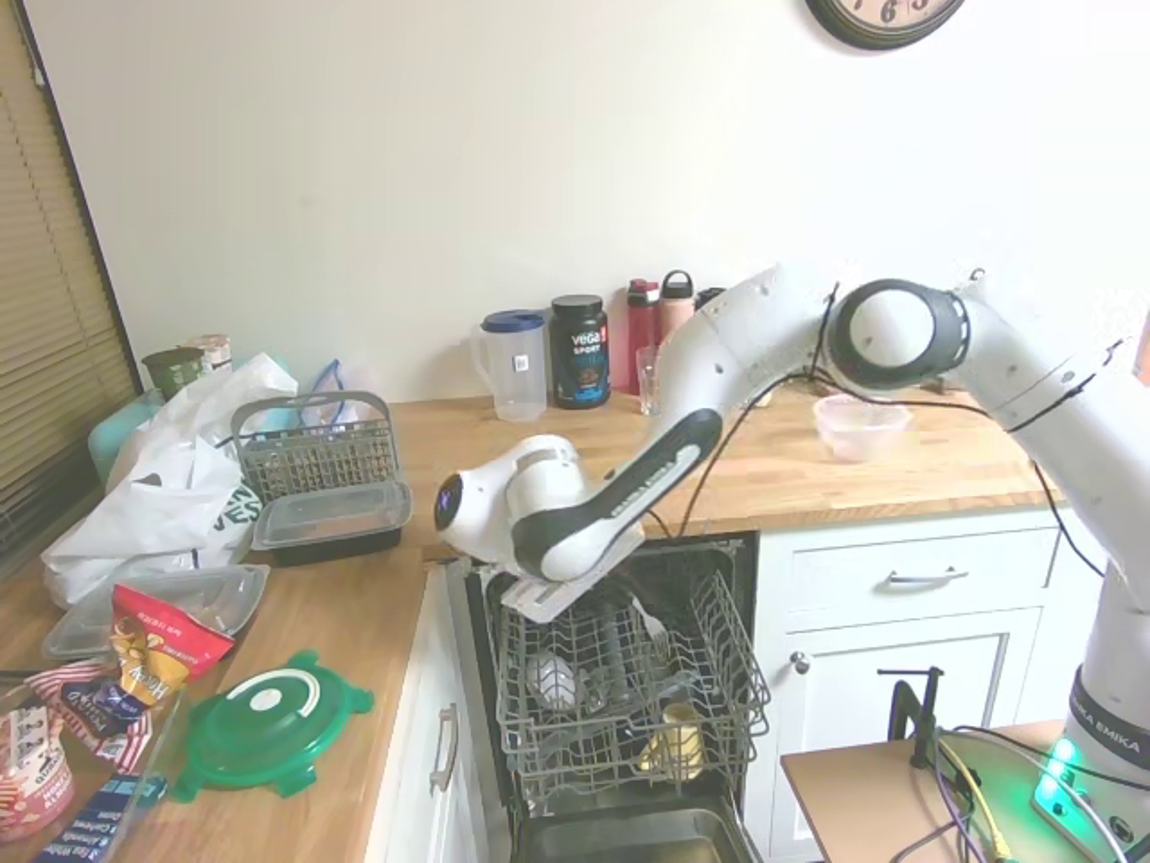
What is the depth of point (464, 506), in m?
0.79
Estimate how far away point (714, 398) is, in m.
0.70
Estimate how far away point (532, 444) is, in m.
0.82
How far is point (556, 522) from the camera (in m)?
0.73
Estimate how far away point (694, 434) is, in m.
0.69
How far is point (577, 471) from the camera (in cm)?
79.8
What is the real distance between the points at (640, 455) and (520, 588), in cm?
32.5
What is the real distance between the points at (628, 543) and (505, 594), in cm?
17.6
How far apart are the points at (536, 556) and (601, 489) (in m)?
0.10
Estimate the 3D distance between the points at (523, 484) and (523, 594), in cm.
21.0
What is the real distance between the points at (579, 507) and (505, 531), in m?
0.13
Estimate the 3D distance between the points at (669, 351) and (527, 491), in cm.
21.6
